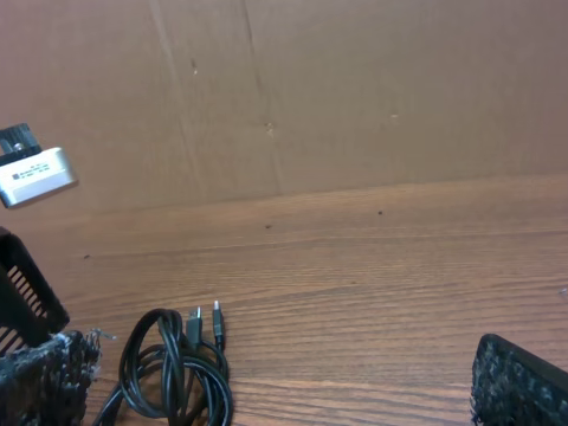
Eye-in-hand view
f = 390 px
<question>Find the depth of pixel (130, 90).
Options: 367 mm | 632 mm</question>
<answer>632 mm</answer>
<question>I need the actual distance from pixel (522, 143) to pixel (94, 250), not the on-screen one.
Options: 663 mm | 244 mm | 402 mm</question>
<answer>663 mm</answer>
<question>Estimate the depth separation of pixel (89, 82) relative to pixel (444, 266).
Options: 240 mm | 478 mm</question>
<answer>240 mm</answer>
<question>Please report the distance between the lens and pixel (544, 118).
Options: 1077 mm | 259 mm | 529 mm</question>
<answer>529 mm</answer>
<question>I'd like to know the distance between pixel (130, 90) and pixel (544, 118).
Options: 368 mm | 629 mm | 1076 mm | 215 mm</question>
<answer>629 mm</answer>
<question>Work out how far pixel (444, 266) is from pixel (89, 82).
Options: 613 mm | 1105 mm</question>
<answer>613 mm</answer>
